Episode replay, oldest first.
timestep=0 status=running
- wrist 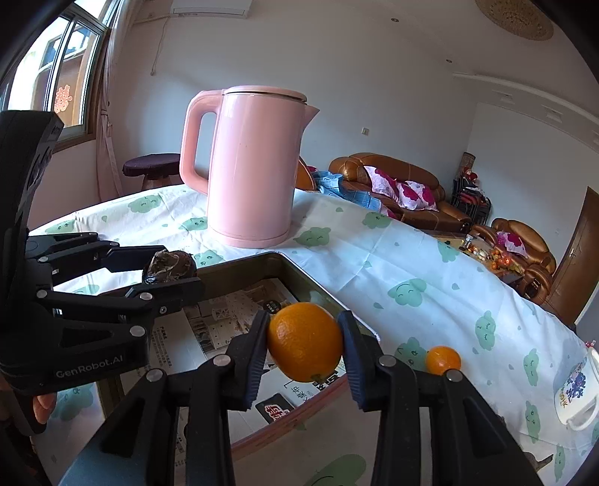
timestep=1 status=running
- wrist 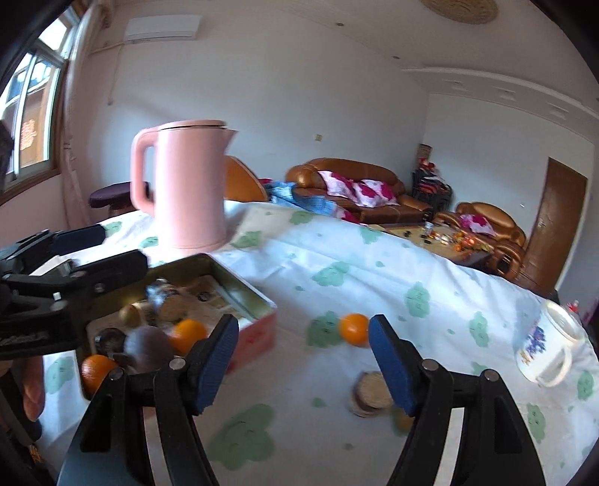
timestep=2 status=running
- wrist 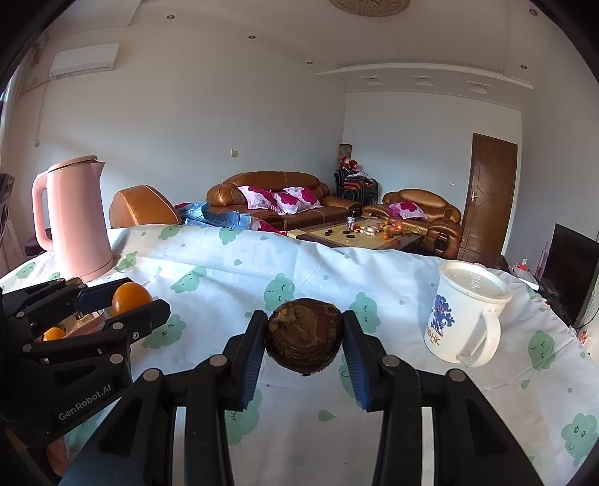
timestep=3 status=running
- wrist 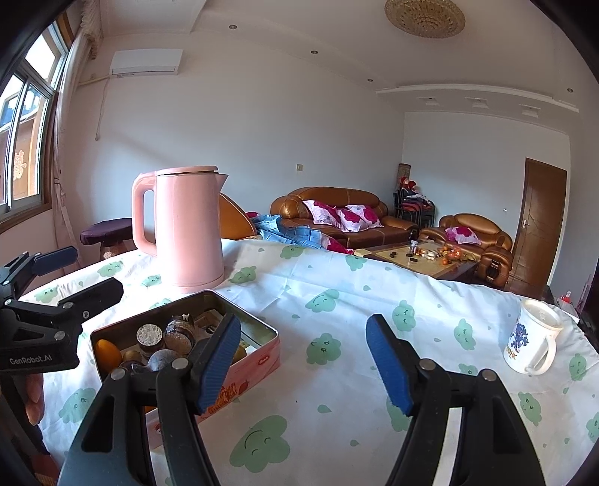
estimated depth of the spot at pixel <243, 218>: 4 ft
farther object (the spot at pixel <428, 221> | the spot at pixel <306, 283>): The spot at pixel <428, 221>
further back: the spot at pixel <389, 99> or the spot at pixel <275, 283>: The spot at pixel <389, 99>
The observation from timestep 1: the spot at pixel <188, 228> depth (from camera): 1 ft
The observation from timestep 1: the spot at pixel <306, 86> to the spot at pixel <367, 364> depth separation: 7 ft
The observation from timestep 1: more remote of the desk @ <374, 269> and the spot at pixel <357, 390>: The desk @ <374, 269>
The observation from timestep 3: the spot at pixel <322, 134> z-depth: 10 ft
